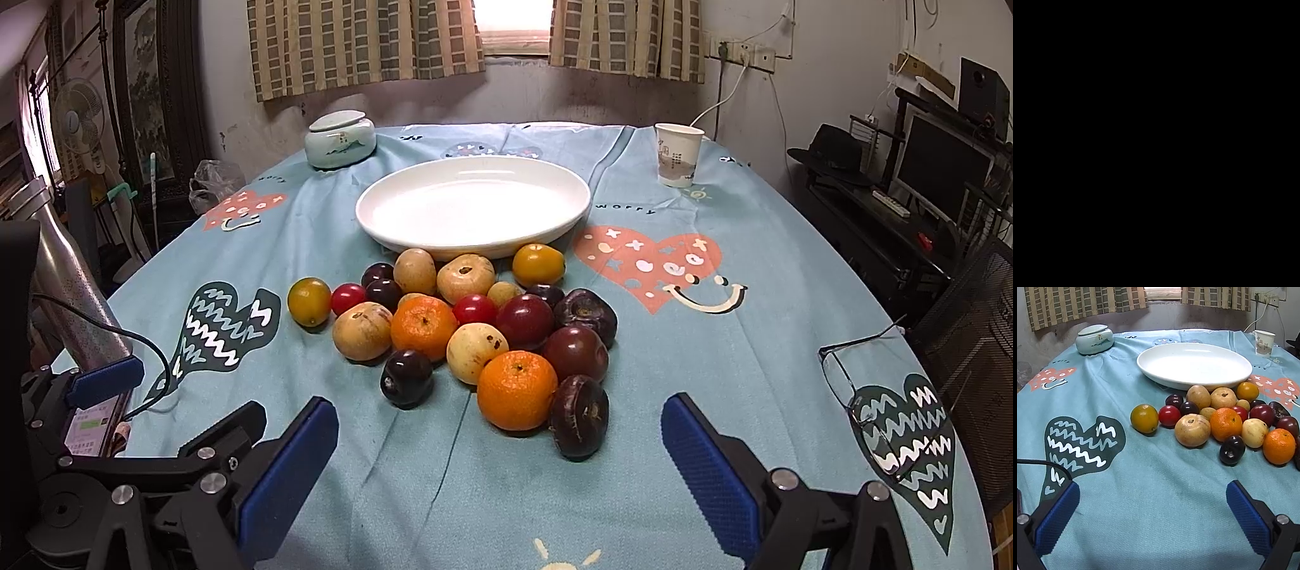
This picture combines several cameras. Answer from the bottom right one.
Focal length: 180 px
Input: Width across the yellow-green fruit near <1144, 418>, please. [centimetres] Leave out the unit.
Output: 3.8
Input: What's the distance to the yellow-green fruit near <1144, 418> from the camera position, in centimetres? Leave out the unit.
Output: 23.7
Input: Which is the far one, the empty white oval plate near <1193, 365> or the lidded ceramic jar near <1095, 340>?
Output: lidded ceramic jar
